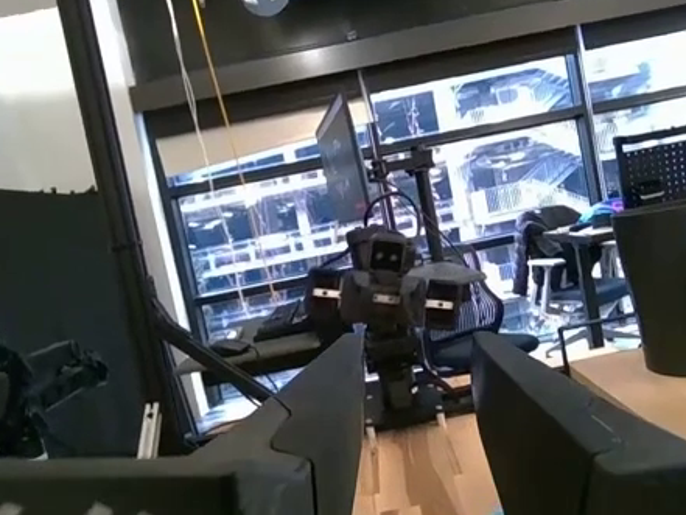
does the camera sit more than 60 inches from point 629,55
yes
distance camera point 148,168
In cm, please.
Roughly 401.4 centimeters from the viewpoint.
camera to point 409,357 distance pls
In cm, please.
That's 78.8 centimeters.
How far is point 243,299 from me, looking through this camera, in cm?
The depth is 413.8 centimeters.
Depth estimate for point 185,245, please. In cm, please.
Around 414.3 centimeters.
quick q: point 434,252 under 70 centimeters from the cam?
no
